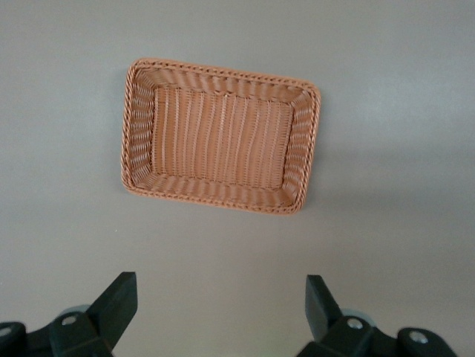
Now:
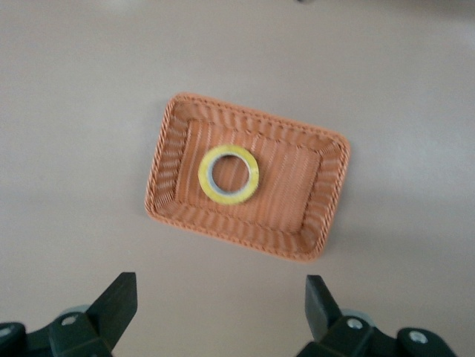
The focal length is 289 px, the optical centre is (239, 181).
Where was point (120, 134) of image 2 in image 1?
[84, 111]
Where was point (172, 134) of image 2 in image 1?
[138, 104]
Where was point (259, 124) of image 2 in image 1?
[226, 82]
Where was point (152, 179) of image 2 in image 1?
[125, 154]
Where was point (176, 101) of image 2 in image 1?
[136, 68]
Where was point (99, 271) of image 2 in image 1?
[89, 253]
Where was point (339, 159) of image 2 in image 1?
[311, 108]
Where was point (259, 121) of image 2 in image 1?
[225, 79]
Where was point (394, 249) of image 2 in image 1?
[374, 191]
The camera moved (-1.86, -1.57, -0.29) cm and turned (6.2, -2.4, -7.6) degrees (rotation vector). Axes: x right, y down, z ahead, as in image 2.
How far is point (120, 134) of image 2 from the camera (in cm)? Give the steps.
In image 1: (84, 111)
Lens distortion: small
Corrected for the turn = (84, 111) rotated by (-6.2, 2.4, 7.6) degrees = (111, 126)
Parallax in x = 111 - 120 = -9 px, too small to triangulate
Estimated depth: about 60.0 cm
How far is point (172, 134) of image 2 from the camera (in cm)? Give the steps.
In image 1: (138, 104)
Lens distortion: small
Corrected for the turn = (138, 104) rotated by (-6.2, 2.4, 7.6) degrees = (162, 126)
Parallax in x = 162 - 172 = -10 px
Pixels from centre = 162 - 239 = -77 px
Depth = (focal length * move right - pixels from centre * move ahead) / parallax = (289 * (-1.86) - (-77) * (-0.29)) / (-10) = (-537.54 - 22.33) / (-10) = -559.87 / (-10) = 56.0 cm
